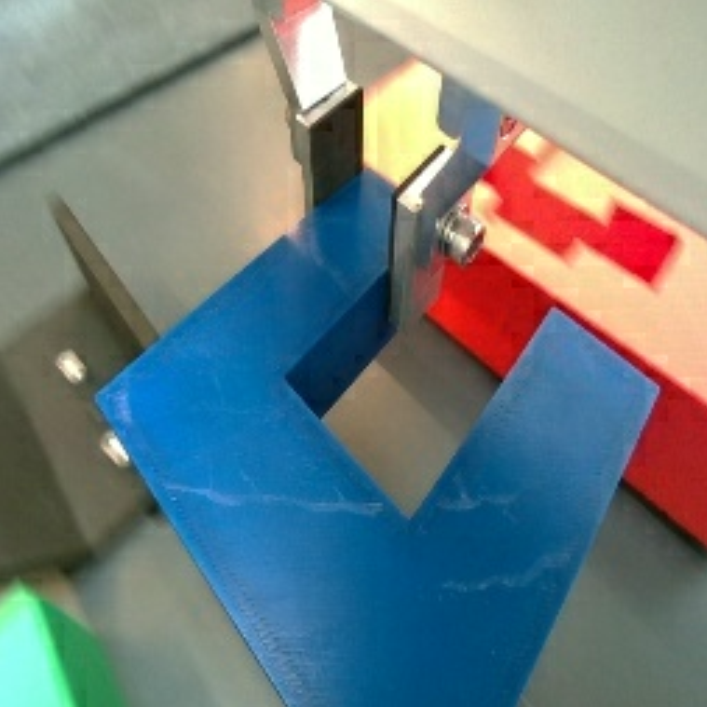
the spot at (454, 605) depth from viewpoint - 3.5 inches.
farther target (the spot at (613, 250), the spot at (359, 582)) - The spot at (613, 250).
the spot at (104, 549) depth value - 7.1 inches.
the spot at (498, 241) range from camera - 7.6 inches.
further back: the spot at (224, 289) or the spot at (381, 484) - The spot at (381, 484).
